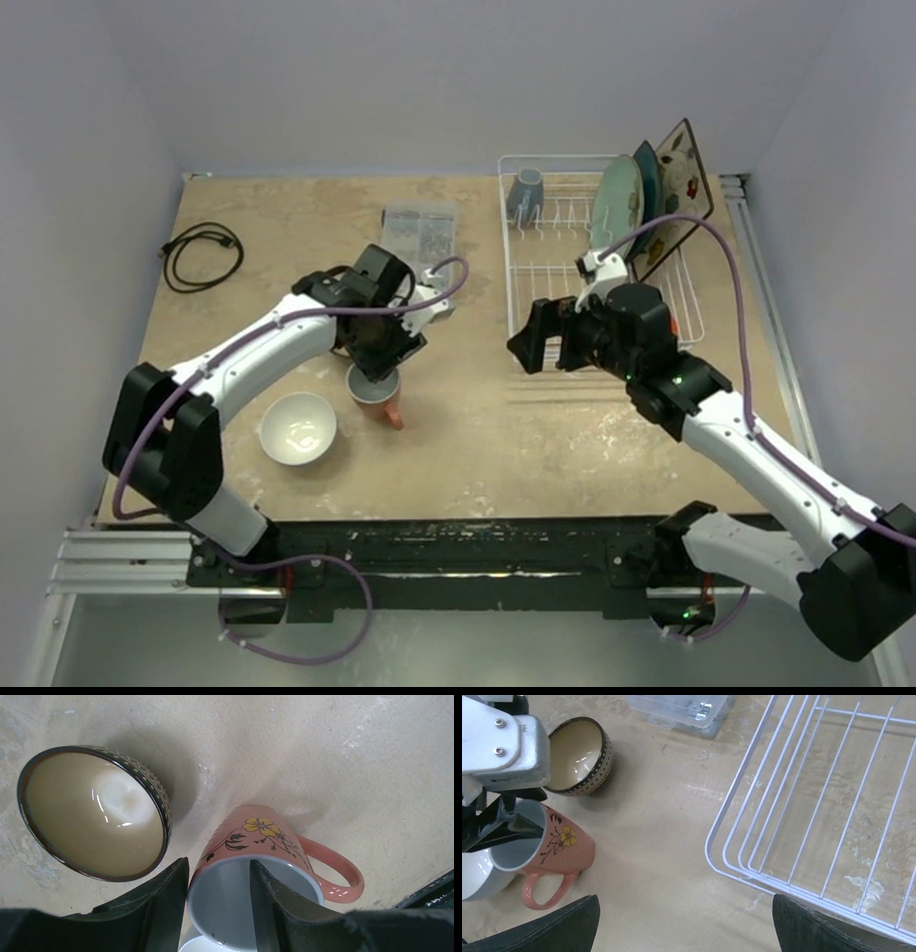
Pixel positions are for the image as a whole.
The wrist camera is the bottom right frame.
Operator: Tell me the distance from the viewpoint to point (x=491, y=720). Measure in millimetres.
Robot: 179 mm
Operator: How far does point (x=491, y=879) lie from the point of view of this shot? Measure in millimetres.
Robot: 373 mm
Operator: Find the depth of point (x=553, y=882). Measure in millimetres.
Robot: 411 mm
Operator: the brown bowl at (x=581, y=751) further from lens than point (x=497, y=784)
(Y/N)
Robot: Y
Operator: How much is the distance from the brown bowl at (x=581, y=751) to point (x=491, y=879)? Measure in millimetres.
Robot: 209 mm
Operator: Given point (x=627, y=915) and point (x=521, y=867), return the one farther from the camera.
Robot: point (x=627, y=915)
